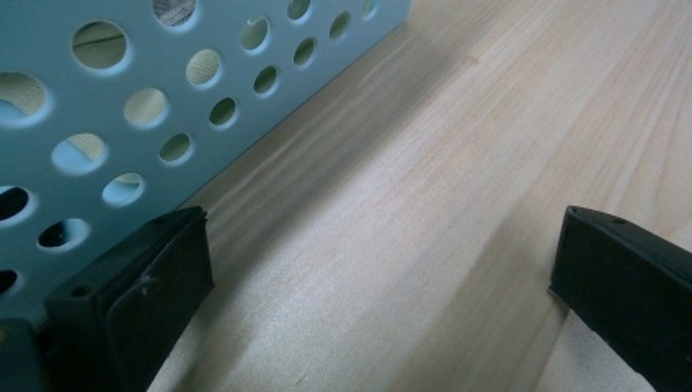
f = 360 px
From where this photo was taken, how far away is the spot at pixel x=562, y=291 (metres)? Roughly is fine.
Its depth is about 0.09 metres.
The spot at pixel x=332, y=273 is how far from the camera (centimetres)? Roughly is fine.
Close to 10 centimetres.
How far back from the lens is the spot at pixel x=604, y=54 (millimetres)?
The camera is 135 millimetres from the spot at pixel x=604, y=54.
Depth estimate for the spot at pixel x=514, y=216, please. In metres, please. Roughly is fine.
Close to 0.11 metres.
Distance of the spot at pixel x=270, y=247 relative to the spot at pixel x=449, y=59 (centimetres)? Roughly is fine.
10 centimetres
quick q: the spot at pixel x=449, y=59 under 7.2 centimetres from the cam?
no
